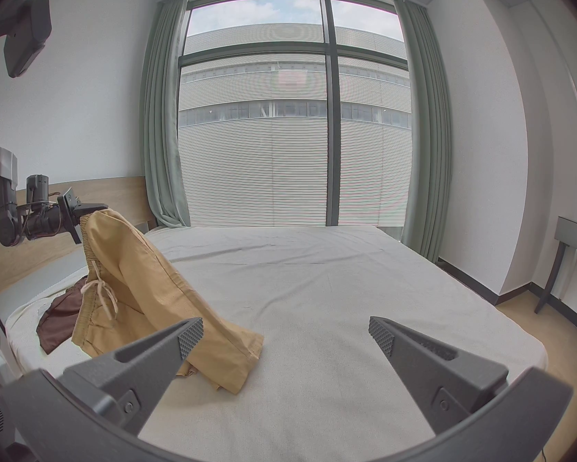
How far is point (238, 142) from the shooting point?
1.389m

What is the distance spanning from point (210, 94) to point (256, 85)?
16.36 inches

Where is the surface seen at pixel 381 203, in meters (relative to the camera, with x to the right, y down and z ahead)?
(0.823, -0.244, 1.472)

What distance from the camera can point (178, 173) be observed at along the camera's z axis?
133.5cm

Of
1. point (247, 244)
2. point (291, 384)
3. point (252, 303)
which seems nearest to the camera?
point (291, 384)

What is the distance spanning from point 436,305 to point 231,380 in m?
0.637

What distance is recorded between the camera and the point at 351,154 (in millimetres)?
1371

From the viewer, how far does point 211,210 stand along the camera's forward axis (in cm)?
152.3

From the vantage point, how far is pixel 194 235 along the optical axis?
3.994ft

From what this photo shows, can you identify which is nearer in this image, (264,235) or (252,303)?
(252,303)

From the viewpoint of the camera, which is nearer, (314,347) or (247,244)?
(314,347)

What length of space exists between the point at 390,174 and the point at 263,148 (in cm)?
112.9

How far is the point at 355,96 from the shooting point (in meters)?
1.244

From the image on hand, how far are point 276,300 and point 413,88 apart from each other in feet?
6.371

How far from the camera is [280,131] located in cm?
139.3

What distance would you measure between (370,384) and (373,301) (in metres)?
0.298

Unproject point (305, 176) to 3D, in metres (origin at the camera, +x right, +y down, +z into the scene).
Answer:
(0.151, -0.472, 1.510)

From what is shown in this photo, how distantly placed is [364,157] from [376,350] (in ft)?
4.702

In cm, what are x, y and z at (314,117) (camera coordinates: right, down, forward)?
(22.7, -97.9, 137.8)

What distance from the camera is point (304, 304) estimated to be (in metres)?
0.541

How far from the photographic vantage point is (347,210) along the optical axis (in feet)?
4.901

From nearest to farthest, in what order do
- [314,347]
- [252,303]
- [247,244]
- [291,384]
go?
1. [291,384]
2. [314,347]
3. [252,303]
4. [247,244]

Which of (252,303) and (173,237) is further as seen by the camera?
(173,237)
